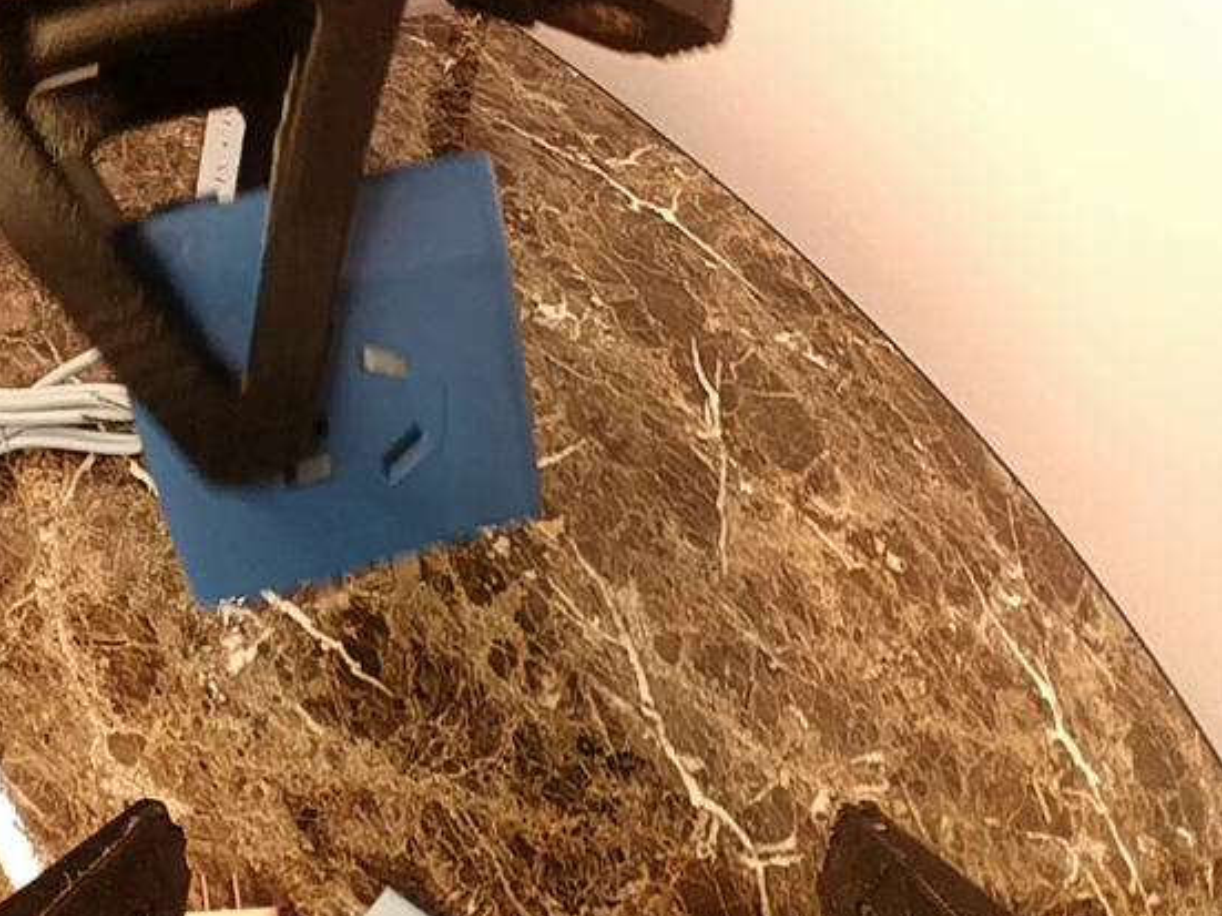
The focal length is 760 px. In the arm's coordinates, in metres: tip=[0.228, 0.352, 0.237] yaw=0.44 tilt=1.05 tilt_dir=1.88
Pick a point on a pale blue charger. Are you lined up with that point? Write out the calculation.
Pale blue charger: at (429, 449)
Going straight down, the gripper lands at: (392, 896)
Gap right in the picture ≈ -0.015 m (measured in the arm's xy plane; from this camera angle, the point appears right of the landing spot)
Gap up in the picture ≈ 0.056 m
Picture right, in the arm's axes = (cos(yaw), sin(yaw)) = (cos(0.44), sin(0.44)) = (0.905, 0.426)
Picture up, in the arm's axes = (-sin(yaw), cos(yaw)) = (-0.426, 0.905)
Move = gap right × picture right + gap up × picture up = -0.015 × (0.905, 0.426) + 0.056 × (-0.426, 0.905) = (-0.037, 0.044) m
Goal = tip + move = (0.228, 0.352) + (-0.037, 0.044) = (0.191, 0.396) m
Length of the move = √((-0.037)² + 0.044²) = 0.057 m
Lined up (within 0.02 m)? 0.057 ≥ 0.02, so no
